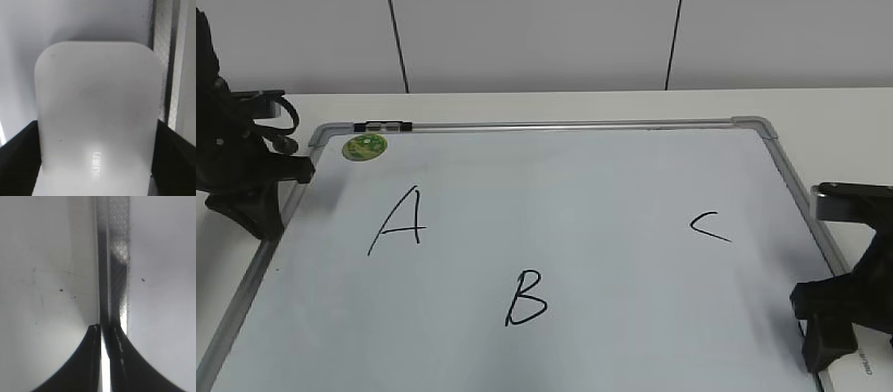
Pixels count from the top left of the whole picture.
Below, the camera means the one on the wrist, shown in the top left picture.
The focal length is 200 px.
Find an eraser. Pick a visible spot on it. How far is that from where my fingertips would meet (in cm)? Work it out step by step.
Where the fingertips would meet: at (94, 132), depth ≈ 12.1 cm
Eraser: at (95, 101), depth ≈ 9.8 cm
Ahead = object depth − fingertip depth = 9.8 − 12.1 = -2.3 cm
Right of the fingertips ≈ 0.1 cm
Down from the fingertips ≈ -2.0 cm
Total distance = √(ahead² + right² + down²) = √((-2.3)² + 0.1² + (-2.0)²) = 3.0 cm
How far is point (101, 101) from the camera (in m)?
0.098
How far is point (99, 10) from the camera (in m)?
0.114
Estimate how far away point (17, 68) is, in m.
0.133
